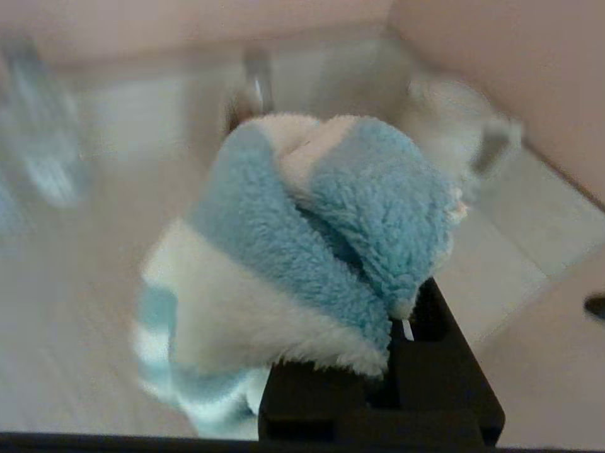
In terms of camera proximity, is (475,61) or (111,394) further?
(475,61)

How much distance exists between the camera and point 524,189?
66.1cm

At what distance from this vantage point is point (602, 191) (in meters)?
0.590

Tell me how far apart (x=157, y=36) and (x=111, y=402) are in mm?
473

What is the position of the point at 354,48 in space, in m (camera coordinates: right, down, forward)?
(0.100, -0.343, 0.786)

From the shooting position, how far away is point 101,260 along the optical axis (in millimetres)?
549

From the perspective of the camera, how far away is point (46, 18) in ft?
1.600

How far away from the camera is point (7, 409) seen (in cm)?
42.4

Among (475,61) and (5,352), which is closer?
(5,352)

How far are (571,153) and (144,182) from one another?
658 mm

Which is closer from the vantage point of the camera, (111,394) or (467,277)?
(111,394)

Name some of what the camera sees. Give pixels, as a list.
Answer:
- fluffy cloth (306, 251)

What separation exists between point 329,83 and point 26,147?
528 mm

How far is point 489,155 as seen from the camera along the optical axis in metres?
0.665

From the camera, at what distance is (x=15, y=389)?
43.7 centimetres

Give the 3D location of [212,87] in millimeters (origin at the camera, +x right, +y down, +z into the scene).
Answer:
(-143, -221, 662)

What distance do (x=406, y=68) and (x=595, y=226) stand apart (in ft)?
1.410

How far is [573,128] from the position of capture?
596 millimetres
